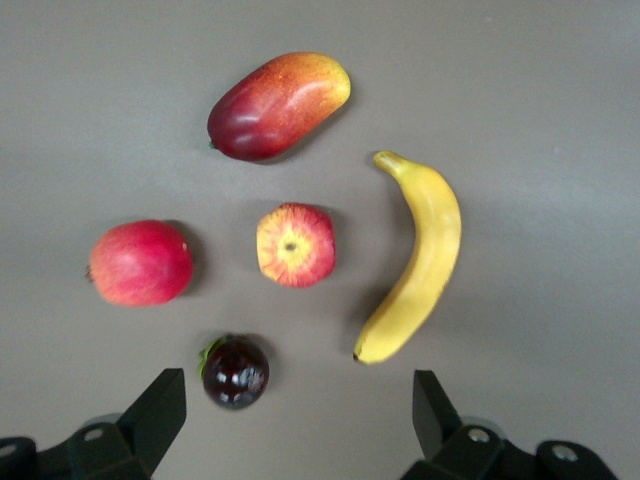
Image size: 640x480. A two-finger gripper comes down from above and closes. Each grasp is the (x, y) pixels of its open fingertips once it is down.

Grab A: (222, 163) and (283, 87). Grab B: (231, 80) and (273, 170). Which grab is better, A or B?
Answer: B

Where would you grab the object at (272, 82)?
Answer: [[245, 69], [309, 150]]

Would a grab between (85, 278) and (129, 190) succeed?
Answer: No

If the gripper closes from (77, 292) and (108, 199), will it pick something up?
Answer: No

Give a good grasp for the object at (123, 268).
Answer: [[123, 214], [167, 311]]

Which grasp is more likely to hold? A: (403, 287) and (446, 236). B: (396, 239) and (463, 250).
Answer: B

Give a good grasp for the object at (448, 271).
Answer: [[391, 259], [457, 265]]

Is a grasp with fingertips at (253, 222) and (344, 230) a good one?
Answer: Yes

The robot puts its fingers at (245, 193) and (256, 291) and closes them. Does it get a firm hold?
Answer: No

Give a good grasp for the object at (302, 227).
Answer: [[252, 214], [343, 270]]

